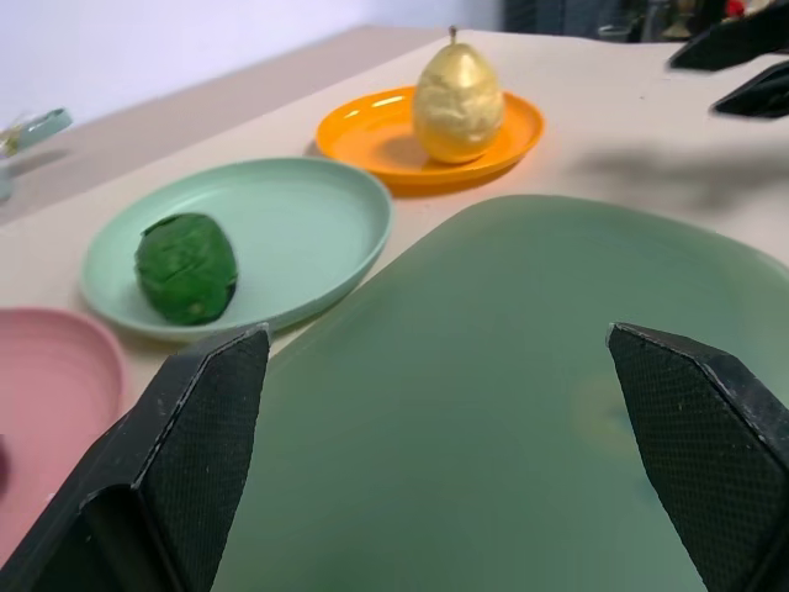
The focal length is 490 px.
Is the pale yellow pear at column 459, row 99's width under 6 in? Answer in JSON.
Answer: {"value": true}
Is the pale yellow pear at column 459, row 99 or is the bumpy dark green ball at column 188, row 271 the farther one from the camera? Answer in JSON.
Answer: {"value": "pale yellow pear"}
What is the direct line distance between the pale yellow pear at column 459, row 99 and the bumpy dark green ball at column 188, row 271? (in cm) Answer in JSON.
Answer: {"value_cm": 22.5}
